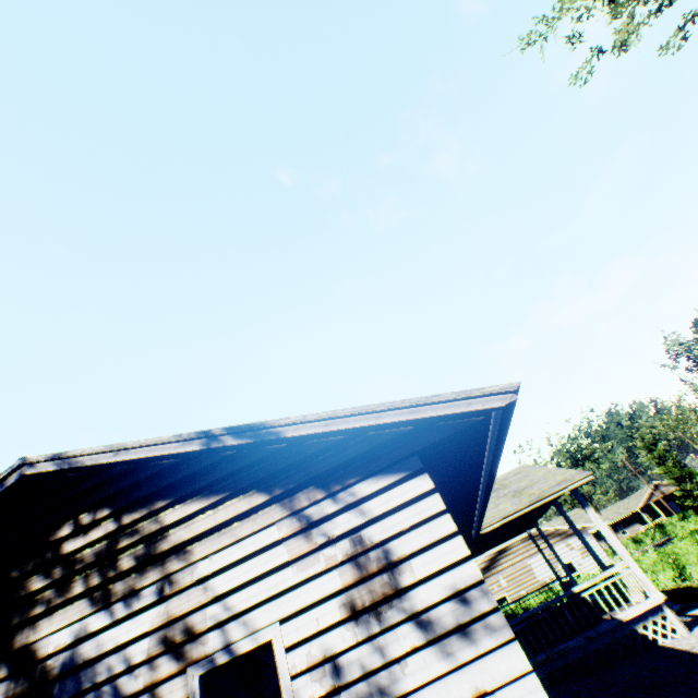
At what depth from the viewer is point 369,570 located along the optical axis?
12.1ft

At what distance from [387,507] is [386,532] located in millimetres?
257

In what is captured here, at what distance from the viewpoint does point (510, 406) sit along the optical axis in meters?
3.91

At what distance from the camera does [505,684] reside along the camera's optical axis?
296 centimetres

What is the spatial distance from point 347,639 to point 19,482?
505 centimetres

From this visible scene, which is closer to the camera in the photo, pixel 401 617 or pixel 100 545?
pixel 401 617

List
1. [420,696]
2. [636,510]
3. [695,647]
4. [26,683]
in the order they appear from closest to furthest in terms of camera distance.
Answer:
[420,696], [26,683], [695,647], [636,510]

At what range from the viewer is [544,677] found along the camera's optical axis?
9836 mm

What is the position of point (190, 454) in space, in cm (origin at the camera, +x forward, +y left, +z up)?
(495, 225, -149)

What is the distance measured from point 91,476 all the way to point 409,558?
4844mm

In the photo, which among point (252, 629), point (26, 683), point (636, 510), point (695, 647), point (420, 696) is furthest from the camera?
point (636, 510)

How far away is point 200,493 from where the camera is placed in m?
4.68

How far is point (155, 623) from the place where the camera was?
392cm

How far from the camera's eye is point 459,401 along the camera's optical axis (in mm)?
3939

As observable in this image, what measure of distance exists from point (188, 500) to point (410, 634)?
3.13 m

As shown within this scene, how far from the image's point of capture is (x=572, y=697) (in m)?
8.23

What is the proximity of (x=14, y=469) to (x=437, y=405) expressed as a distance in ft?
19.6

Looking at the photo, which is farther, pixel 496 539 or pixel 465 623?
pixel 496 539

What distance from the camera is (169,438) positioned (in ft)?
15.0

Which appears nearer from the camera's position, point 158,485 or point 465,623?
point 465,623

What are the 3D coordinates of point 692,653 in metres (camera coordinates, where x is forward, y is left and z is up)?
(8.13, -7.99, -7.10)

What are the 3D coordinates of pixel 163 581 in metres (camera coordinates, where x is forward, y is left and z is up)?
(4.15, 2.21, -2.77)

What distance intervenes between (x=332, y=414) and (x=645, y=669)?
10753mm
